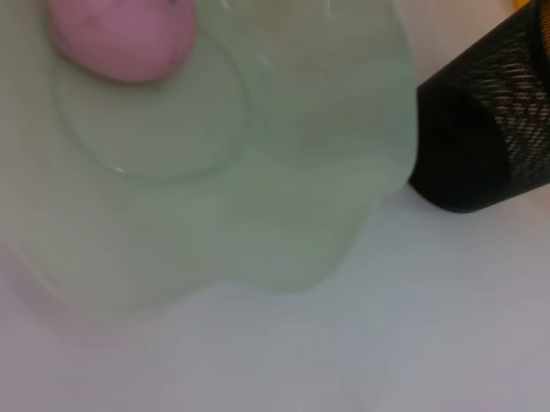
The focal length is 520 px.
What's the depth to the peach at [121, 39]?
roughly 0.221 metres
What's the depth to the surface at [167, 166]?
roughly 0.238 metres
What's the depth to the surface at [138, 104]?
roughly 0.241 metres
